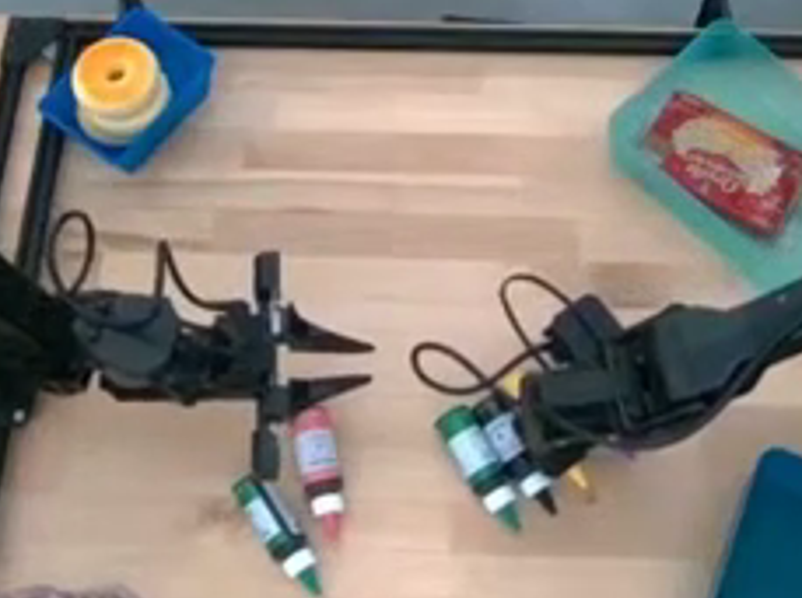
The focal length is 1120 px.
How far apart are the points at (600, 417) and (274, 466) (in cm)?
25.3
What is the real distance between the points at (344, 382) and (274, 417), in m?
0.063
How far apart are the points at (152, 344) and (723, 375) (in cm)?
40.5
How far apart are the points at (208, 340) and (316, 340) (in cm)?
8.8
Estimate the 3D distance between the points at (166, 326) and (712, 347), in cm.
39.1
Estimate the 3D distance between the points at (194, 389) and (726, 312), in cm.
41.5
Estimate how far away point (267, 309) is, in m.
0.928
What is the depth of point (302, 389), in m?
0.893
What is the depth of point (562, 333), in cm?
93.4
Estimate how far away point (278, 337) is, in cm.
91.7
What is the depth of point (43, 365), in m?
0.855
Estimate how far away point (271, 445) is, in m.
0.866
